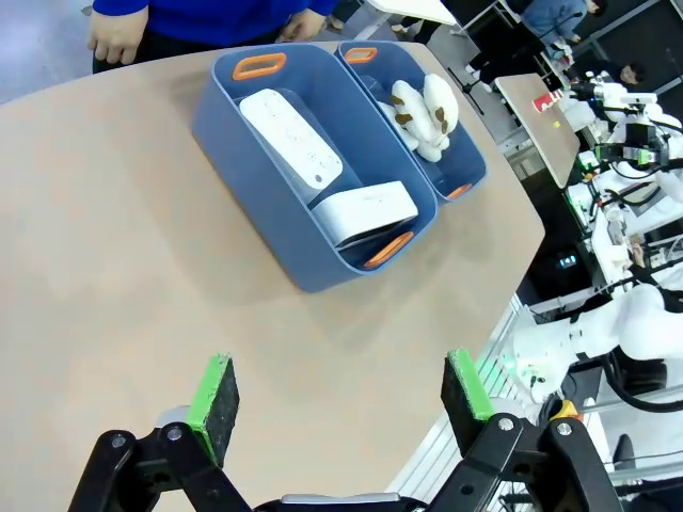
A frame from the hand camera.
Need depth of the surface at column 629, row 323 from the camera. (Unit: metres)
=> Approximately 0.635 m
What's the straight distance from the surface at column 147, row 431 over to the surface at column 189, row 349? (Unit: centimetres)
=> Approximately 8.6 cm
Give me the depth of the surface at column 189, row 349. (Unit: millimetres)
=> Approximately 333 mm
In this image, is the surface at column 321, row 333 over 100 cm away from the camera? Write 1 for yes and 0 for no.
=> 0
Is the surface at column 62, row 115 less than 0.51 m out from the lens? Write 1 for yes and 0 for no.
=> 1
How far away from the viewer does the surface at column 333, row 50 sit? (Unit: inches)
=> Approximately 25.0 in
